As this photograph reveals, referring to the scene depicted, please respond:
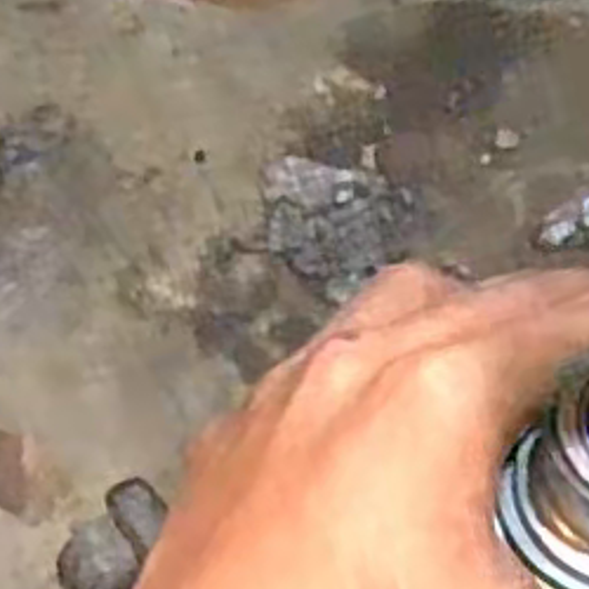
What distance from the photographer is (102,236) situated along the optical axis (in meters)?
1.069

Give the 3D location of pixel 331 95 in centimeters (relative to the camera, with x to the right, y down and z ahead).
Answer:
(3.2, -17.1, 113.7)

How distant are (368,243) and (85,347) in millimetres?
233

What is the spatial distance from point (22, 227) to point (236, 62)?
250 millimetres

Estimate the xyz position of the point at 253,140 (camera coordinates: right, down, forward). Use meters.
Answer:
(-0.035, -0.131, 1.123)

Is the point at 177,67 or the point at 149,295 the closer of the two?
the point at 149,295

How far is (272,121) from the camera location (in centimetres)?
113.0

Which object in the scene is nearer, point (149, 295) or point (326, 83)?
point (149, 295)

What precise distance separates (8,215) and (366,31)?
0.344 metres

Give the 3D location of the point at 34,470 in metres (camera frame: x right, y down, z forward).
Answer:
(-0.181, 0.122, 0.926)

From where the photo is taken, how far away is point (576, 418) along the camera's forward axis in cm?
24.2

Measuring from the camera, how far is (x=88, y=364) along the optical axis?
98.7cm

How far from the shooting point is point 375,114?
3.692ft

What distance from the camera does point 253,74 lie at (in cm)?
116.6

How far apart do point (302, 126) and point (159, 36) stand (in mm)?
178

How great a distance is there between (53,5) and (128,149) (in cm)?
19.7

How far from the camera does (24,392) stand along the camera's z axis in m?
0.969

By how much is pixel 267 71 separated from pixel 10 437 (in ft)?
1.355

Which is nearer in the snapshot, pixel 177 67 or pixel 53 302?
pixel 53 302

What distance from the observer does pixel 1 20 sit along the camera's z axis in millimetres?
1228

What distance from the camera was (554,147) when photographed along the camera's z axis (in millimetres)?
1112
